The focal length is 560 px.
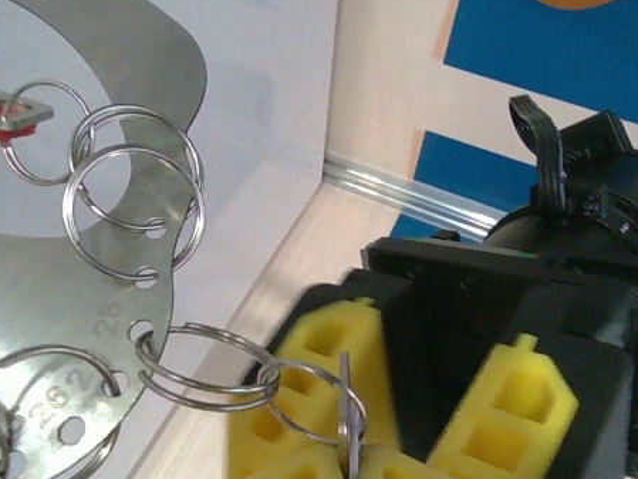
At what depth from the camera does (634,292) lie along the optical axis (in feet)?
0.386

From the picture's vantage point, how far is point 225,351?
71.6 centimetres

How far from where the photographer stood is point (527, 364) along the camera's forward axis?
4.14 inches

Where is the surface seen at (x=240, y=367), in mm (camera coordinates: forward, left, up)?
(703, 99, -162)

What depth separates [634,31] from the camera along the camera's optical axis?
2.005ft

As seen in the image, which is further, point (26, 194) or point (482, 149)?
point (482, 149)

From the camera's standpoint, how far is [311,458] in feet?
0.272

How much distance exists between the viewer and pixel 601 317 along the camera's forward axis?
109mm

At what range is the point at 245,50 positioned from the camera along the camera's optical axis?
0.495 meters

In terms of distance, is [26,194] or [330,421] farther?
[26,194]

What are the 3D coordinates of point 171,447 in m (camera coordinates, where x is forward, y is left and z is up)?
(0.633, 0.169, -0.238)

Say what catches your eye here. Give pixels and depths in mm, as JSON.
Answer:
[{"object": "thin silver key blade", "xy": [347, 424], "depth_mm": 90}]

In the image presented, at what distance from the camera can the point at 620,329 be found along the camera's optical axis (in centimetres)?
11.0

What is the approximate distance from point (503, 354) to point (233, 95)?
440 millimetres

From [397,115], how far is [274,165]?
0.247 metres

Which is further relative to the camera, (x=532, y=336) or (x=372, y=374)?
(x=372, y=374)

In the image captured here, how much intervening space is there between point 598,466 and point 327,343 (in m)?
0.065
